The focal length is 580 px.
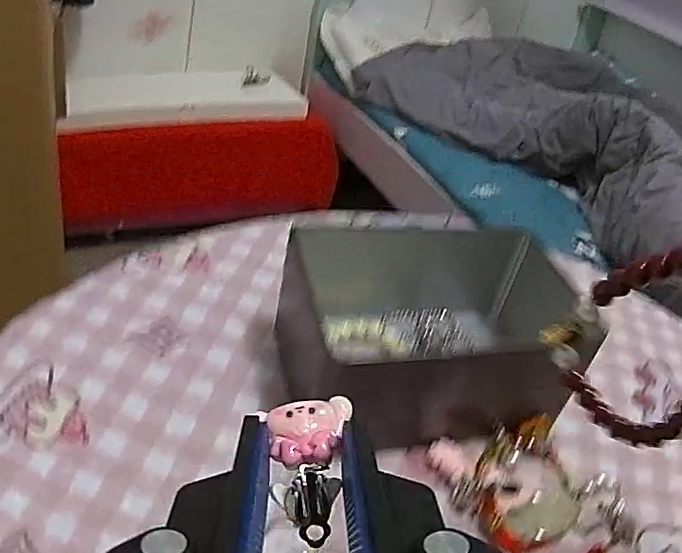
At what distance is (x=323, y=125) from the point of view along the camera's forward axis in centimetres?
153.2

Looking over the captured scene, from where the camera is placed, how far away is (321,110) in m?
1.698

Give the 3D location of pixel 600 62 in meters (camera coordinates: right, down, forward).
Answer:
(0.854, -0.699, 1.690)

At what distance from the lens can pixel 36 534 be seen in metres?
0.195

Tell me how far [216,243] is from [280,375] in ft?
0.388

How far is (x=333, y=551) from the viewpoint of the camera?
0.723 ft

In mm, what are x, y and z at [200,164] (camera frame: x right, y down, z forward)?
(-350, -284, 1425)

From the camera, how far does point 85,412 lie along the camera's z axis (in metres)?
0.249

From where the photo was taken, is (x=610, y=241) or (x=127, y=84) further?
(x=127, y=84)

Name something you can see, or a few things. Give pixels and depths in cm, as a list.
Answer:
- grey metal box (416, 312): 34.6 cm
- bed (567, 152): 124.2 cm
- red bench (198, 171): 143.7 cm
- pale pendant (538, 501): 25.1 cm
- pink checked table (76, 426): 24.2 cm
- pink cartoon charm (302, 432): 12.6 cm

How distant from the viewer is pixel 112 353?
0.282m

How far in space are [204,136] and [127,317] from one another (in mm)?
1157

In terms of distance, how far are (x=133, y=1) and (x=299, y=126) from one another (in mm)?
596

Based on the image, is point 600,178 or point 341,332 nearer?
point 341,332

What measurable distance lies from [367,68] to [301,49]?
1.097ft

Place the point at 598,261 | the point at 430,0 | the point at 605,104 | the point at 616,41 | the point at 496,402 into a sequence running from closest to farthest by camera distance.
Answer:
the point at 496,402, the point at 598,261, the point at 605,104, the point at 430,0, the point at 616,41

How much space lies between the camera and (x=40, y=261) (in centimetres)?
103.0

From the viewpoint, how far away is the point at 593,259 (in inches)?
40.94
